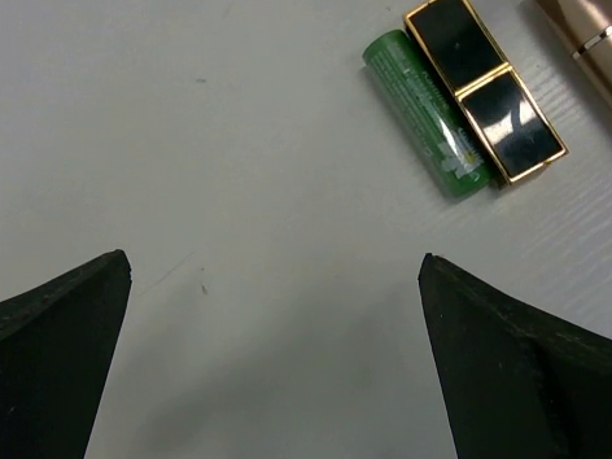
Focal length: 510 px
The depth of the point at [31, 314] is 96mm.
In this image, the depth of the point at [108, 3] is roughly 237mm.
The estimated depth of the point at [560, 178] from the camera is 194mm.
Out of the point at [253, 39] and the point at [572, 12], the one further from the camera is the point at [253, 39].
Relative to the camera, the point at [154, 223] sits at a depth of 231mm.
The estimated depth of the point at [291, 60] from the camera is 217mm.
